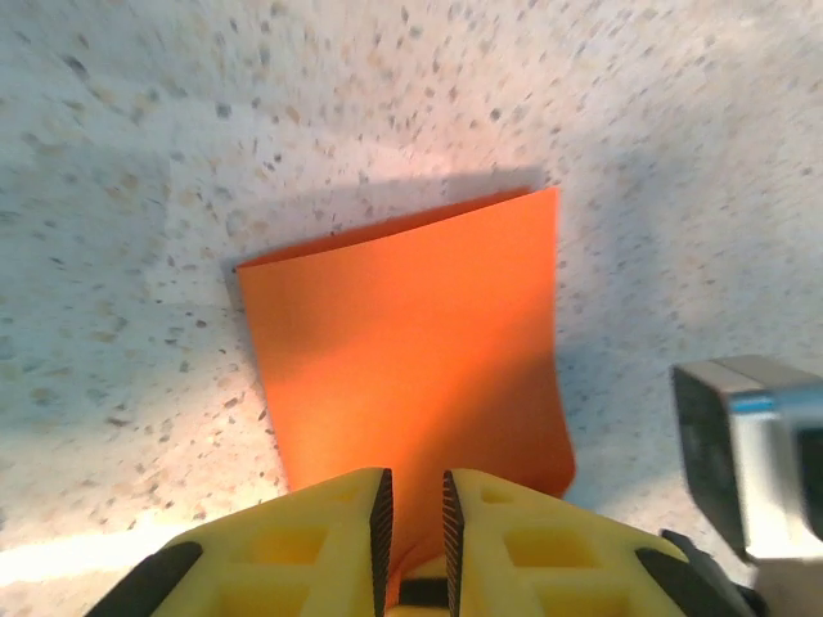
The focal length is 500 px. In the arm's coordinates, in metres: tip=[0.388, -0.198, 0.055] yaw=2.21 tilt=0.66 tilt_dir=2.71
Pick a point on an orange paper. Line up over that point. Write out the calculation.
Orange paper: at (404, 330)
Where the gripper would land: (327, 418)
Gap right in the image ≈ 0.023 m
Gap up in the image ≈ 0.020 m
Image right, in the arm's axes = (cos(yaw), sin(yaw)) = (cos(2.21), sin(2.21)) = (-0.597, 0.803)
Image up, in the arm's axes = (-sin(yaw), cos(yaw)) = (-0.803, -0.597)
Move = gap right · image right + gap up · image up = 0.023 · (-0.597, 0.803) + 0.020 · (-0.803, -0.597) = (-0.030, 0.007) m
Goal = tip + move = (0.388, -0.198) + (-0.030, 0.007) = (0.358, -0.191) m
Distance to move = √((-0.030)² + 0.007²) = 0.031 m
Already lined up (within 0.02 m)? 0.031 ≥ 0.02, so no
